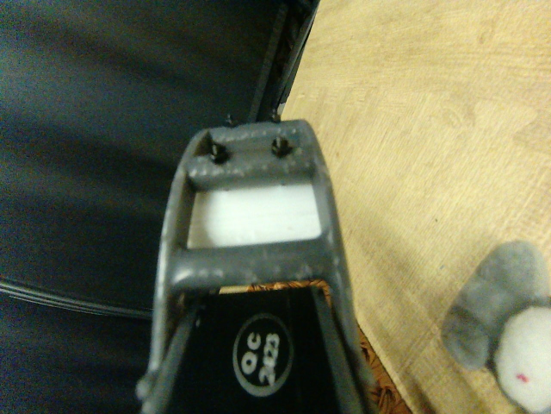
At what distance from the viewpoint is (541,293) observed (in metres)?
0.12

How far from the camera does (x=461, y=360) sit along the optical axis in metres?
0.14

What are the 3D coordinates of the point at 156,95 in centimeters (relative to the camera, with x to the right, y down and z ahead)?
(-20.3, -16.7, 46.3)

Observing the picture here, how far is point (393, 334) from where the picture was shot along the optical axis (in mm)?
188

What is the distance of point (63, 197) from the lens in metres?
0.48

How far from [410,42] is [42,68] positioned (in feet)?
1.78

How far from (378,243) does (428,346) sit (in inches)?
3.10

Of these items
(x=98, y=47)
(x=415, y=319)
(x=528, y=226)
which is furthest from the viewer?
(x=98, y=47)

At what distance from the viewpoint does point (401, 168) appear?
210 mm

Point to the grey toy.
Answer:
(507, 331)

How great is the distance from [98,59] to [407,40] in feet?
1.53

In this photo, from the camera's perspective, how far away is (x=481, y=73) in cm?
16.3

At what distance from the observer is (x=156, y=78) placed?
1.489 ft

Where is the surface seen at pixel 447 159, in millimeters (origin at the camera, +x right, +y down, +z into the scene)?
(126, -18, 175)

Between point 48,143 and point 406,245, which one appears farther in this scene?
point 48,143

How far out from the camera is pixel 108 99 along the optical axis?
0.45 meters

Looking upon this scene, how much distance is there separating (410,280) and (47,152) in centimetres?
59.0

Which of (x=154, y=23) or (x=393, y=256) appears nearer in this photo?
(x=393, y=256)
